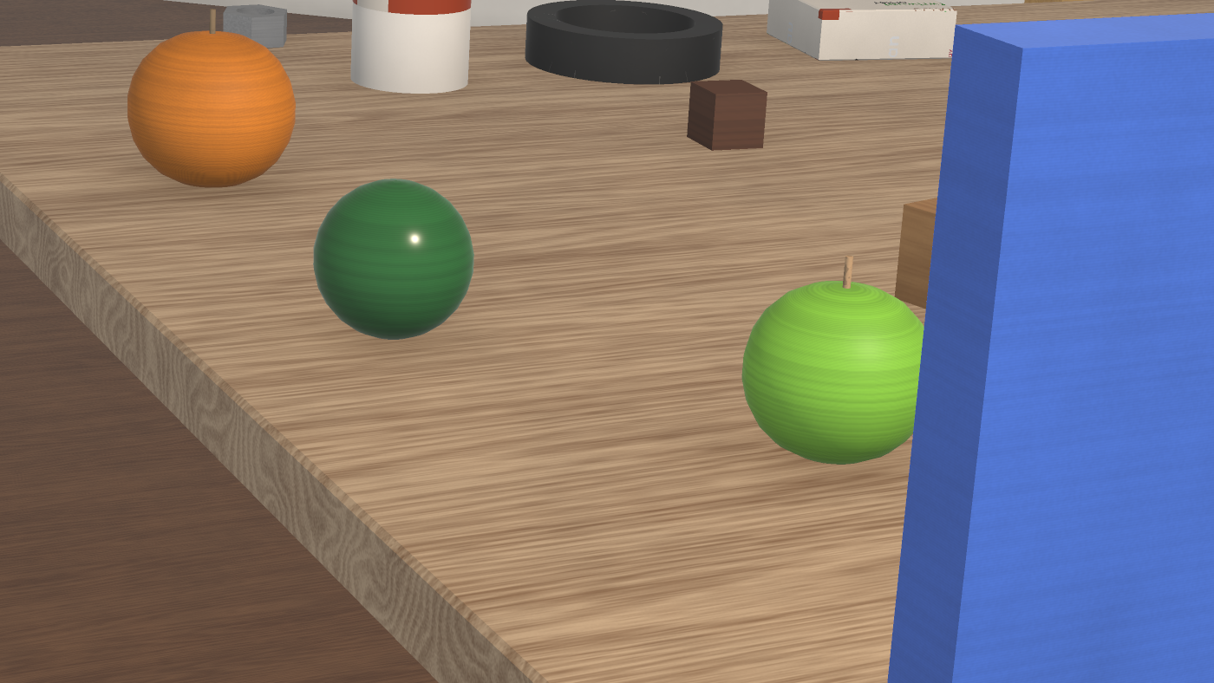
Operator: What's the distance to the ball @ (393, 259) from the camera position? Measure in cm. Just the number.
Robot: 87.9
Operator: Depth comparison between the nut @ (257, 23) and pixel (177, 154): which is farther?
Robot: nut @ (257, 23)
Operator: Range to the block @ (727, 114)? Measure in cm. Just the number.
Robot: 120.5
